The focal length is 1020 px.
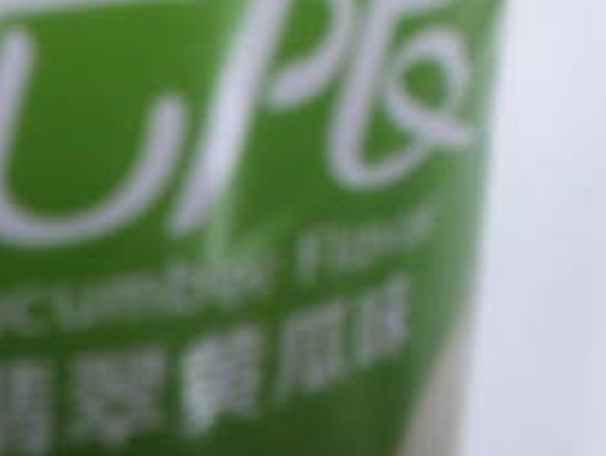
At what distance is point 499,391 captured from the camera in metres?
0.187

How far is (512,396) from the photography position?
7.35 inches

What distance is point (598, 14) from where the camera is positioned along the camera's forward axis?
0.169 metres

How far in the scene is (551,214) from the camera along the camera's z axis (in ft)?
0.584

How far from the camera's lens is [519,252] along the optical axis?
0.591ft

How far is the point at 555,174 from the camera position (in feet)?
0.577

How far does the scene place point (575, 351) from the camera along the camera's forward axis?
18.4 cm

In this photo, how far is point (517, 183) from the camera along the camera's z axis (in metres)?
0.177

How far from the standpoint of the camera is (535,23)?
170mm
